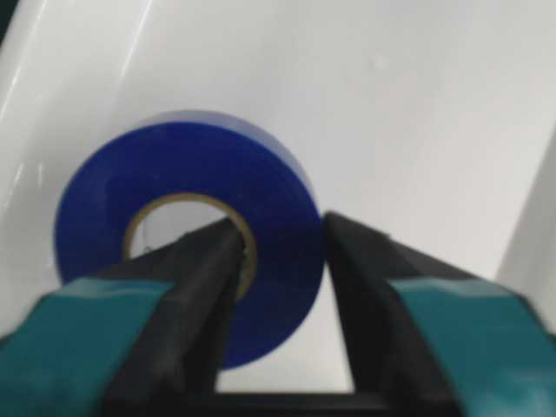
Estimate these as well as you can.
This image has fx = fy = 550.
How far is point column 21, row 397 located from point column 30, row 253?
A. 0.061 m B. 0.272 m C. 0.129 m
C
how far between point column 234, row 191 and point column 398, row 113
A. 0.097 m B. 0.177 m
A
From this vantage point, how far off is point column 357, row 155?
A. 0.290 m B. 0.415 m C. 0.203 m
C
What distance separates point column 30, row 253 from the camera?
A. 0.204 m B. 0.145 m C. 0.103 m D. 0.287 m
A
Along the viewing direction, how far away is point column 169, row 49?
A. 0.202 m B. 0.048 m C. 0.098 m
A
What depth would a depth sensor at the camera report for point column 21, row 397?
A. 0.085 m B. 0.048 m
A
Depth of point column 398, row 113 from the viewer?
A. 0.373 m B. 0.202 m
B
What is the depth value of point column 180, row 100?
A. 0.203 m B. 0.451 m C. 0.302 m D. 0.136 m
A
